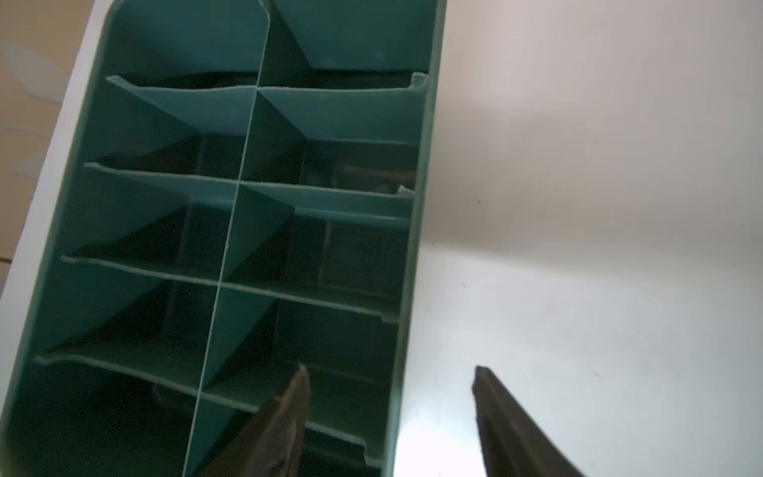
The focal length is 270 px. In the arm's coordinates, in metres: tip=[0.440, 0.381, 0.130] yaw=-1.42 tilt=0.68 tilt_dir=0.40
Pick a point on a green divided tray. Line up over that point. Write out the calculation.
Green divided tray: at (231, 251)
Going straight down, the gripper lands at: (398, 366)
Gap right in the image ≈ -0.107 m
Gap up in the image ≈ 0.053 m
Image right, in the arm's axes = (cos(yaw), sin(yaw)) = (cos(-1.42), sin(-1.42)) = (0.150, -0.989)
Image up, in the arm's axes = (-sin(yaw), cos(yaw)) = (0.989, 0.150)
Move = gap right × image right + gap up × image up = -0.107 × (0.150, -0.989) + 0.053 × (0.989, 0.150) = (0.036, 0.114) m
Goal = tip + move = (0.440, 0.381) + (0.036, 0.114) = (0.476, 0.495) m
Distance to move = √(0.036² + 0.114²) = 0.120 m
Already lined up (within 0.02 m)? 0.120 ≥ 0.02, so no
